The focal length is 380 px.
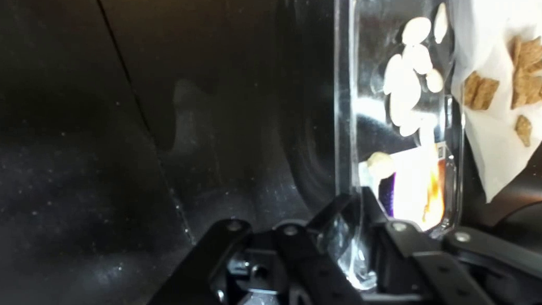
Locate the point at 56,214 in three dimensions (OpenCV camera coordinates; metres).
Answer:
(-0.073, 0.021, 0.131)

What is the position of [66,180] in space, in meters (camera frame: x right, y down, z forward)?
(-0.070, 0.010, 0.132)

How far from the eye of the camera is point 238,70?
16.3 cm

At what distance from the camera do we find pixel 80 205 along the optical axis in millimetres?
135

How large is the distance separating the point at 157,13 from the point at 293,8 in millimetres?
62

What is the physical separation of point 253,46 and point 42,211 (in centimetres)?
10.2

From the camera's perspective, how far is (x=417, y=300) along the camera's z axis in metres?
0.09

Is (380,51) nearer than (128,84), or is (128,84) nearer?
(128,84)

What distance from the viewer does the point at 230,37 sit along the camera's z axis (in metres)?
0.16

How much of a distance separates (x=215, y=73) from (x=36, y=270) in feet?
0.31

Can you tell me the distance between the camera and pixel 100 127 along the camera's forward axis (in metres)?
0.14

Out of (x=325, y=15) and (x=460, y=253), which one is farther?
(x=325, y=15)

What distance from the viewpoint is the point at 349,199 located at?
0.501ft

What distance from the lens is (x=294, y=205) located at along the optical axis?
0.604 feet

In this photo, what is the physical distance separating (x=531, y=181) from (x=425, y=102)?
0.512 ft

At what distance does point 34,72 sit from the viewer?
0.12 m

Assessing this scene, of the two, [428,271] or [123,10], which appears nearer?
[428,271]
